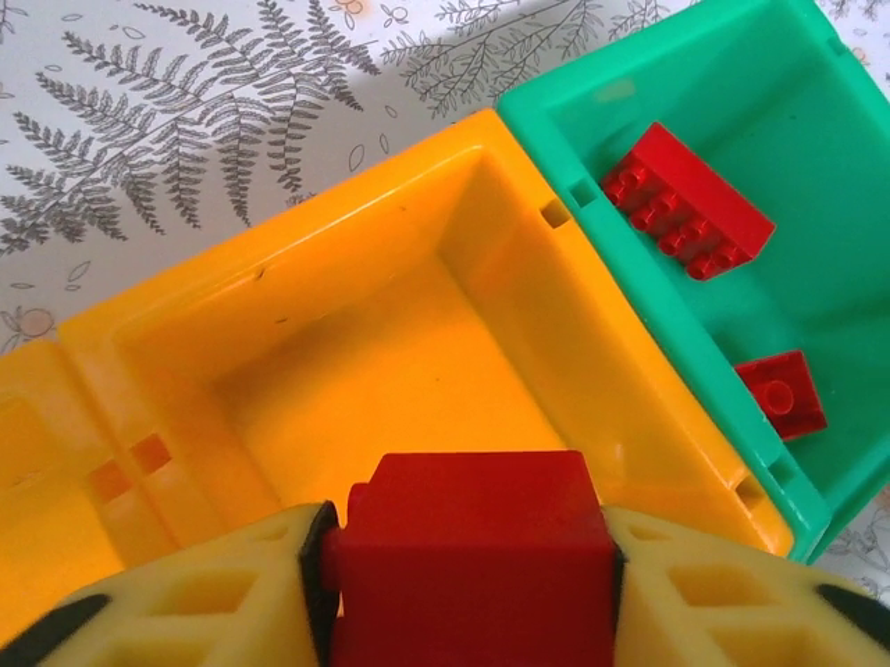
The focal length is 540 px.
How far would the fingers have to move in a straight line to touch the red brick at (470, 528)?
Distance is 2 cm.
